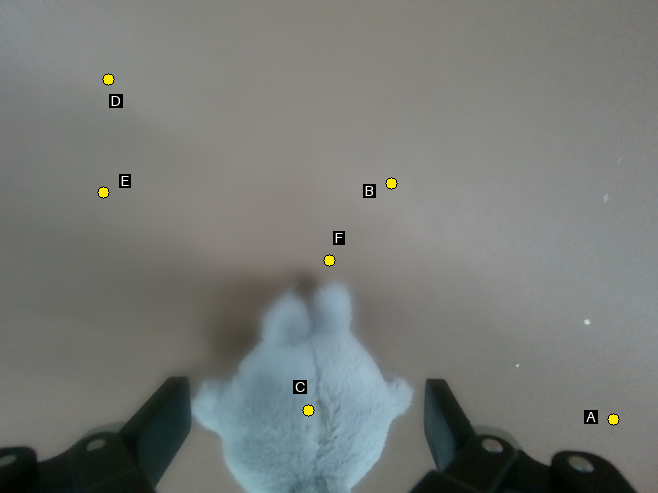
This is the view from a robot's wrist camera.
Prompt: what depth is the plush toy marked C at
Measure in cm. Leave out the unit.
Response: 16.6

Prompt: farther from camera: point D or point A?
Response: point A

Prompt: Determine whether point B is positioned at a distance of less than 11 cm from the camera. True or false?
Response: false

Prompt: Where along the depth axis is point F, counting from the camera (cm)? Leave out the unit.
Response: 22.7

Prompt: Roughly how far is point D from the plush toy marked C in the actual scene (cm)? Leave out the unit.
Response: 18.2

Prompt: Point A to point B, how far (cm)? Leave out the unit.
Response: 24.4

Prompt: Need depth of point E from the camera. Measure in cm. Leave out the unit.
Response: 20.1

